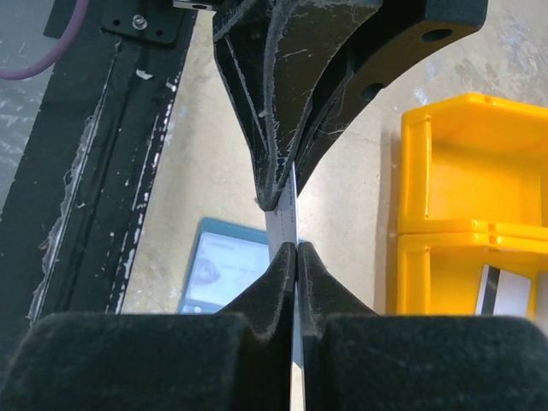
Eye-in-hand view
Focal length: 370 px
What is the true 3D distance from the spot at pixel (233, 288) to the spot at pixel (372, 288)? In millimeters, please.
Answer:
128 mm
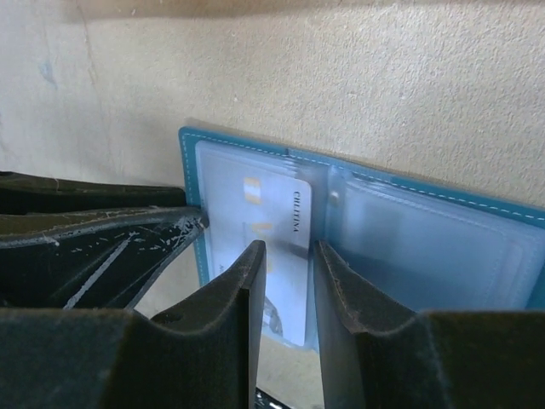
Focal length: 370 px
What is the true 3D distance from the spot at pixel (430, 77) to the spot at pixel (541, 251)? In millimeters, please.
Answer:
61 mm
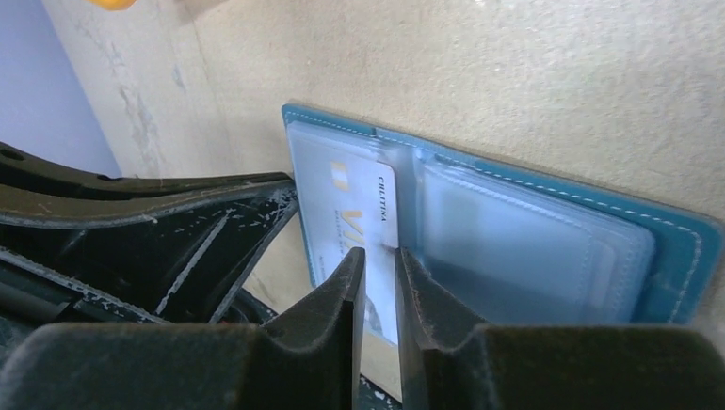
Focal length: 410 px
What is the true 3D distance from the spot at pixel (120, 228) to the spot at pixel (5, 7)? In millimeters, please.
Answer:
512 mm
